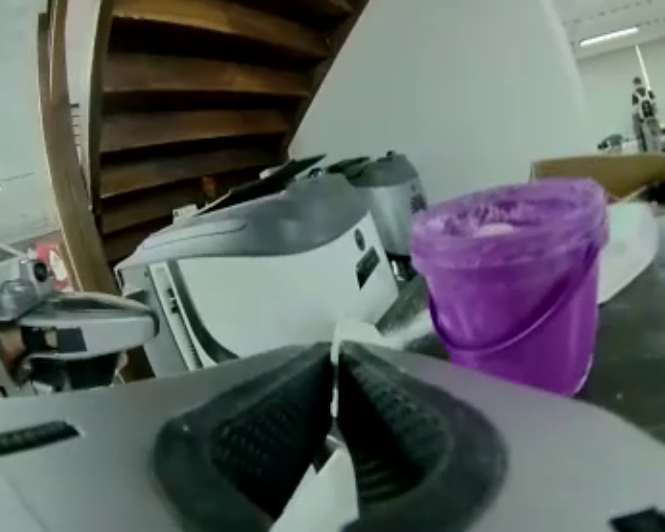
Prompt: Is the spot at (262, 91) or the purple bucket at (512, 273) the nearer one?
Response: I'd say the purple bucket at (512, 273).

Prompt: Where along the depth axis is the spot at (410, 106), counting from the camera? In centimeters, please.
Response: 130.8 centimeters, roughly.

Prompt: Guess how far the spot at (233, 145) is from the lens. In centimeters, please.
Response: Roughly 164.9 centimeters.

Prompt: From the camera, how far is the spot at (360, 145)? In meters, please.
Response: It's 1.555 meters away.

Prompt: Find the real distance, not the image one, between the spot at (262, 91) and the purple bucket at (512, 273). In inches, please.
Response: That's roughly 59.4 inches.

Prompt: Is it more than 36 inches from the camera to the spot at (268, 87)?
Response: Yes

